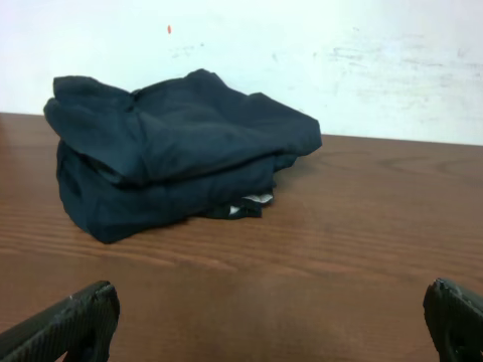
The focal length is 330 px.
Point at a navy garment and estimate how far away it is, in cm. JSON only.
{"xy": [175, 147], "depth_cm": 29.4}
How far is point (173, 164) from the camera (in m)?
0.30
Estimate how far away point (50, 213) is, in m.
0.38
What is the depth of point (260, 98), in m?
0.48
